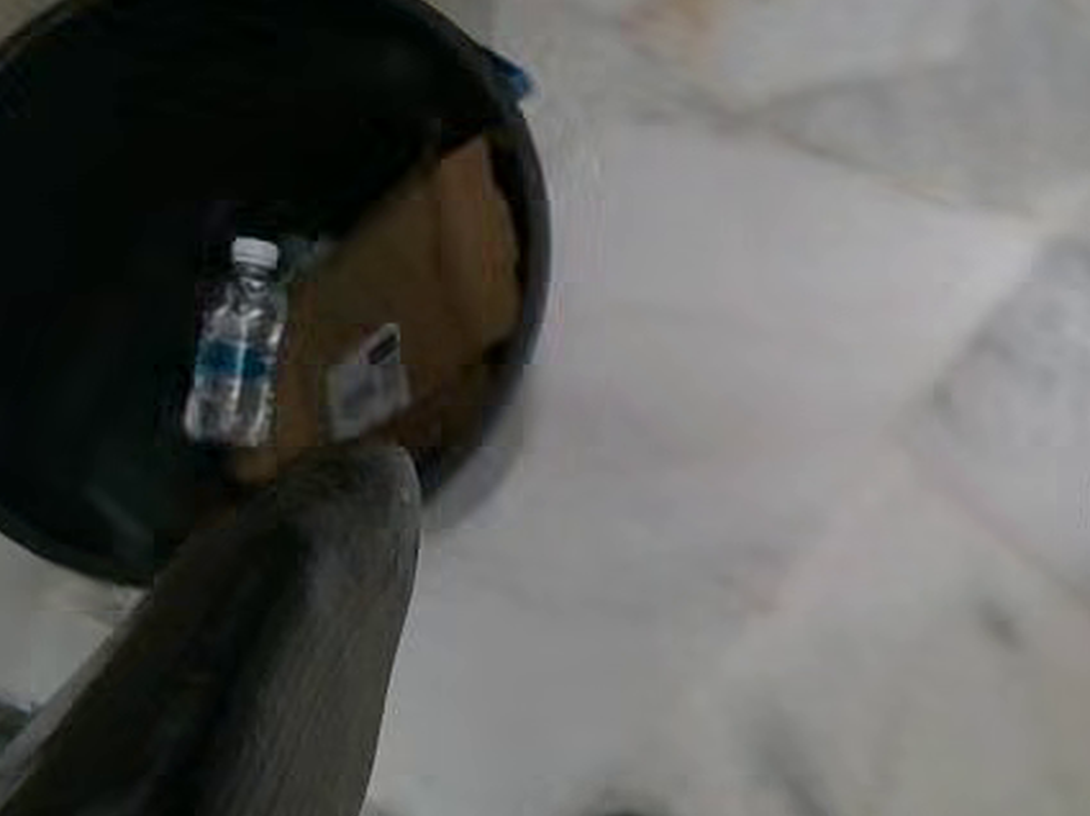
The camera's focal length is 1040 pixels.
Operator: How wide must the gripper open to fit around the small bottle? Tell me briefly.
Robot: Edge to edge, the small bottle spans 0.047 metres.
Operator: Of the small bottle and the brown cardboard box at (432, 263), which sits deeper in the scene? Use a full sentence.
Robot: Of the small bottle and the brown cardboard box at (432, 263), the one sitting further away is the small bottle.
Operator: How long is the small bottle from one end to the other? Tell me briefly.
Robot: Along its longest axis, the small bottle measures 0.131 metres.
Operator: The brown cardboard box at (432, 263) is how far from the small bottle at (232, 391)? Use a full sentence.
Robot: In the real scene, the small bottle at (232, 391) and the brown cardboard box at (432, 263) are separated by 0.192 metres, point to point.
